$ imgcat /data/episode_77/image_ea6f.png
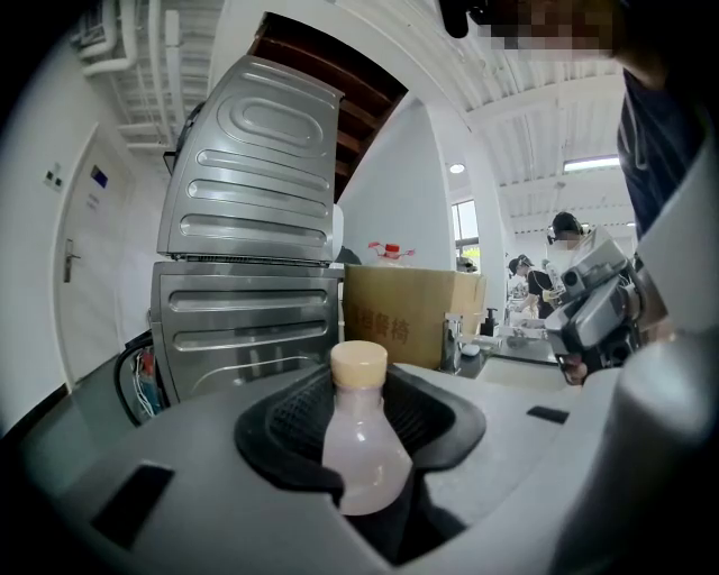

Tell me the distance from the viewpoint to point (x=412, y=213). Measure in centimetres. approx. 120.7 cm
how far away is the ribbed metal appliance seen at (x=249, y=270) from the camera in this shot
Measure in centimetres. approx. 37.9 cm
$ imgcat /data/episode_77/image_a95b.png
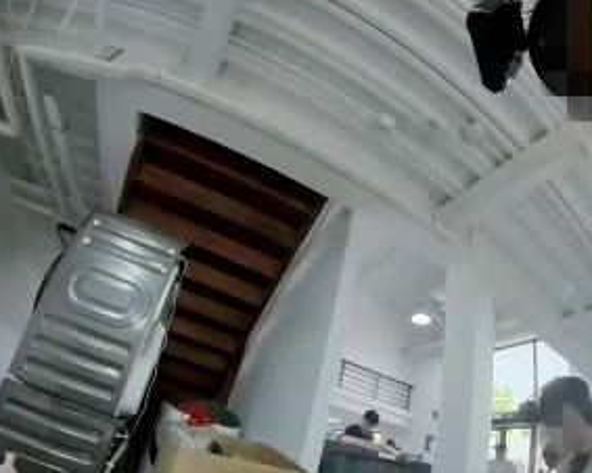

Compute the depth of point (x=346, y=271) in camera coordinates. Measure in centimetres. approx. 176.3 cm
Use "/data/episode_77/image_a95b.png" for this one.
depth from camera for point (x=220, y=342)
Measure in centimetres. approx. 263.8 cm
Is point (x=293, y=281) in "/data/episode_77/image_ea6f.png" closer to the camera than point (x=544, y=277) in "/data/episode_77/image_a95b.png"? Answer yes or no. yes
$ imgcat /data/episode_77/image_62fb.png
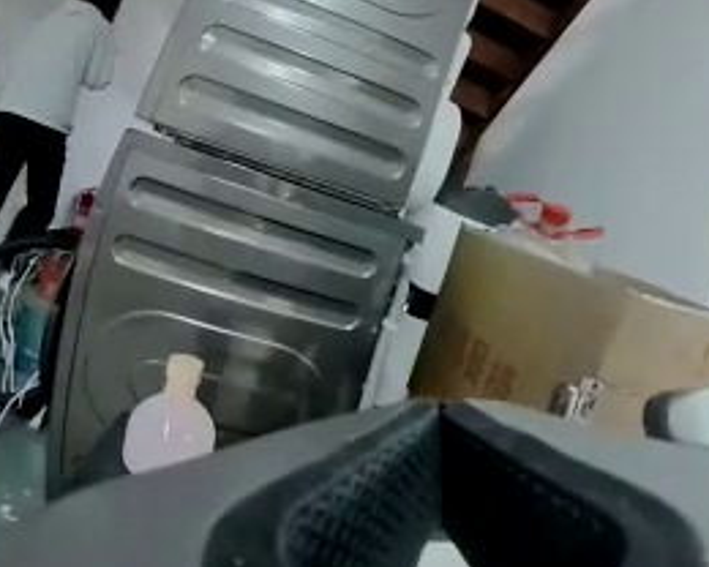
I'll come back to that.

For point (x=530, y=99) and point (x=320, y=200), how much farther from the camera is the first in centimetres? approx. 120.7 cm
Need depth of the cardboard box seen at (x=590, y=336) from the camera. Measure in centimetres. approx. 51.8 cm
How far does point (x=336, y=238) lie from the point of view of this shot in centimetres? approx. 68.5 cm
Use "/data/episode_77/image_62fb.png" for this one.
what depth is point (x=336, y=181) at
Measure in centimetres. approx. 66.6 cm
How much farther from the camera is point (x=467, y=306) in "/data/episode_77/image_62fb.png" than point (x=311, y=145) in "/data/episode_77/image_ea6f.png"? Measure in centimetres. 38.0 cm
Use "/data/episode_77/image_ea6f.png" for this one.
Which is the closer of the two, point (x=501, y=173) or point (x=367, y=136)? point (x=367, y=136)
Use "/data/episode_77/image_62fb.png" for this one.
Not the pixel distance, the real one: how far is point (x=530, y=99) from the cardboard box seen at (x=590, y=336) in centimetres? approx. 181.2 cm
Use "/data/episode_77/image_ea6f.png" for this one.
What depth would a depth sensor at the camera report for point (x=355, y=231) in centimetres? approx. 176.8 cm
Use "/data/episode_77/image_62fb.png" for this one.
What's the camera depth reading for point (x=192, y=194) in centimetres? approx. 64.0 cm
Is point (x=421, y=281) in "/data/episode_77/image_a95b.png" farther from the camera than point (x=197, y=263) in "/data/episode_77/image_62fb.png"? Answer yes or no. yes
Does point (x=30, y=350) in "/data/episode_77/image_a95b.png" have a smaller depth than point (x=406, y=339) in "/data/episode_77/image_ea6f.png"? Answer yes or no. no
